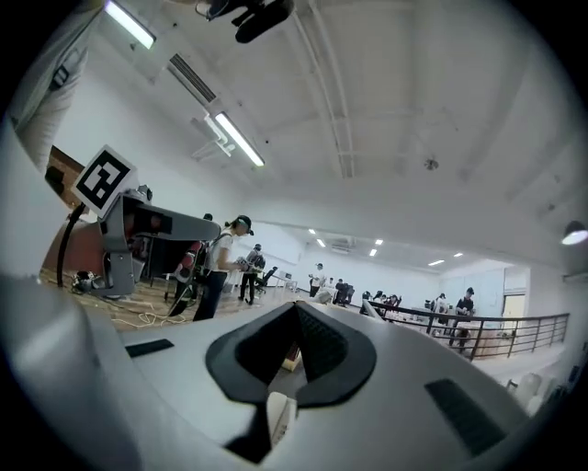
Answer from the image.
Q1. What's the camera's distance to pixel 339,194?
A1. The z-distance from the camera to pixel 339,194 is 2.84 metres.

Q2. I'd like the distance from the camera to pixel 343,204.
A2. Measured from the camera, pixel 343,204 is 2.76 metres away.

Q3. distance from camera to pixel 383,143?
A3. The distance between the lens and pixel 383,143 is 1.87 metres.

